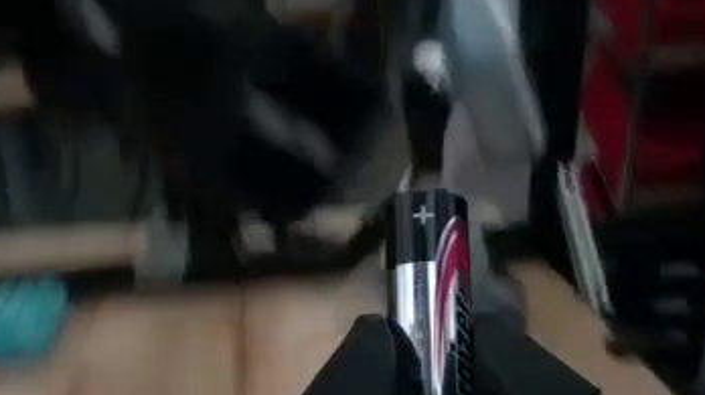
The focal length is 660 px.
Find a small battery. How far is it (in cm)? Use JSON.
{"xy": [430, 282], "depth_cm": 10.0}
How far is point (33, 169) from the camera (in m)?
2.73
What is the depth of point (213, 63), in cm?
19.9
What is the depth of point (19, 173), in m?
2.70
